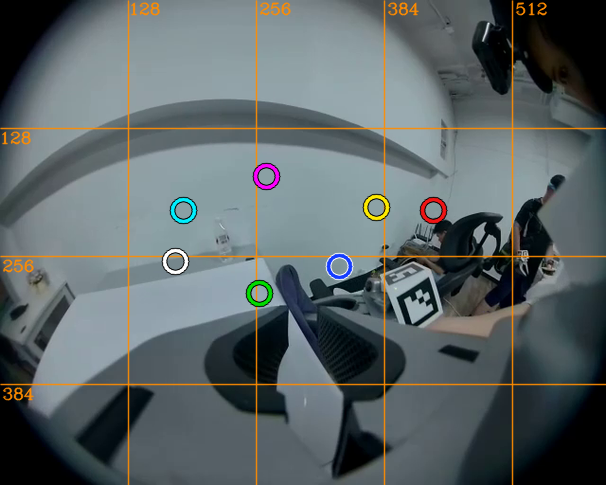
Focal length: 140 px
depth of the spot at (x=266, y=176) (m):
0.721
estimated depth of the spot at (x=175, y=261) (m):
0.630
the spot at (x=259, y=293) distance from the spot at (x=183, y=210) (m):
0.709
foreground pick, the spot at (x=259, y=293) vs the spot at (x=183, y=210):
spot at (x=259, y=293)
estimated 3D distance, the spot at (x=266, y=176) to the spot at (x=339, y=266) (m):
1.003
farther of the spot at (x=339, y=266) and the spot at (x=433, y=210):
spot at (x=433, y=210)
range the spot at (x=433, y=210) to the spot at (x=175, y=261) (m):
3.454
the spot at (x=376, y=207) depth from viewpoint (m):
1.220
